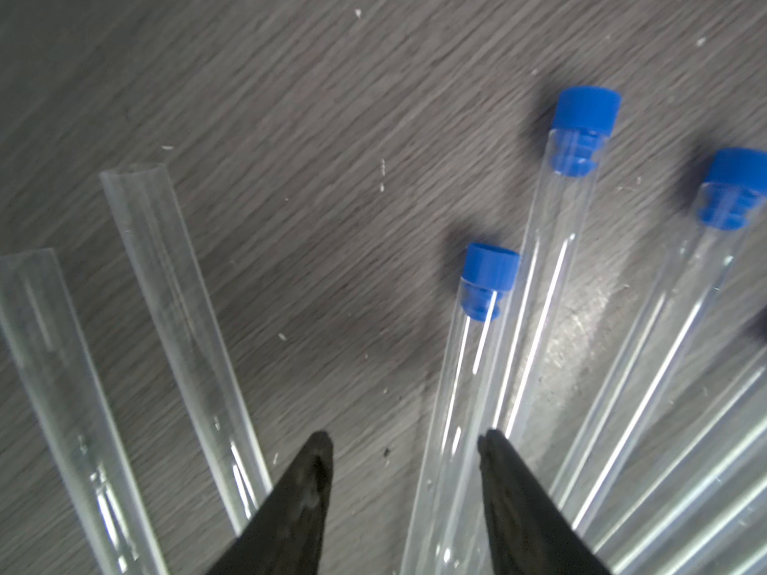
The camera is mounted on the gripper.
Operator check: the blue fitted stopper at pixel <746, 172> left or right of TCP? Right.
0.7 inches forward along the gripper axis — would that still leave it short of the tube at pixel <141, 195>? Yes.
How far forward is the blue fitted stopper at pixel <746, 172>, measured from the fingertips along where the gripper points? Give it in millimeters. 34 millimeters.
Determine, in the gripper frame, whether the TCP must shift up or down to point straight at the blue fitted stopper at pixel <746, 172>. Up.
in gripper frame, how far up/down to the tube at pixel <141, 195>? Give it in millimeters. Up by 58 millimeters.
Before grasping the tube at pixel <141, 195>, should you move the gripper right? No.
